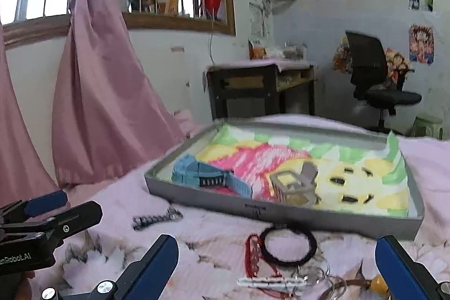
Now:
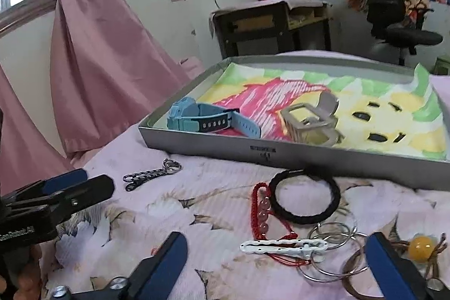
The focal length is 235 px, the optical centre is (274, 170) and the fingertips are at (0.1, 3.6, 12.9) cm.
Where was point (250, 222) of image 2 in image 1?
[245, 264]
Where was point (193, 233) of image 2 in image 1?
[199, 270]
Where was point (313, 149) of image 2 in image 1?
[295, 209]
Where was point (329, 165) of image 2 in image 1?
[308, 222]
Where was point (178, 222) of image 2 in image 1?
[186, 260]
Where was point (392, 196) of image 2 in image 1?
[359, 247]
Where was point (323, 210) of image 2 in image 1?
[302, 257]
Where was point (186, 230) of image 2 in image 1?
[193, 267]
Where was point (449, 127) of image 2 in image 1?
[411, 188]
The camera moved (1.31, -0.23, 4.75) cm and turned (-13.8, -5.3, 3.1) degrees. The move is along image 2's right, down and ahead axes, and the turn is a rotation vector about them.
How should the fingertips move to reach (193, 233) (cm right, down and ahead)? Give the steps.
Match in image 1: (199, 270)
Lens distortion: too large to triangulate
Depth: about 14.7 cm
Right of the camera: about -5.4 cm
Down from the camera: about 4.2 cm
Offset = (right, down, depth) - fingertips = (-5.4, 4.2, 14.7) - (0.1, 3.6, 12.9) = (-5.5, 0.6, 1.8) cm
If I closed now, would that point be between the fingertips? no
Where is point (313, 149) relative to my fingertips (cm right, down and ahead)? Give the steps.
Match in image 1: (295, 209)
Lens distortion: small
Corrected for the turn = (295, 209) rotated by (13.8, 5.3, -3.1) degrees = (317, 150)
Disparity in x = 317 - 313 = 4 px, too small to triangulate
Depth: about 18.4 cm
Right of the camera = (x - centre x) * depth / focal length = (313 - 274) * 18.4 / 235 = 3.1 cm
Down from the camera = (y - centre y) * depth / focal length = (149 - 170) * 18.4 / 235 = -1.6 cm
Offset = (right, down, depth) - fingertips = (3.1, -1.6, 18.4) - (0.1, 3.6, 12.9) = (3.0, -5.2, 5.5) cm
If I closed now, would that point be between the fingertips? no
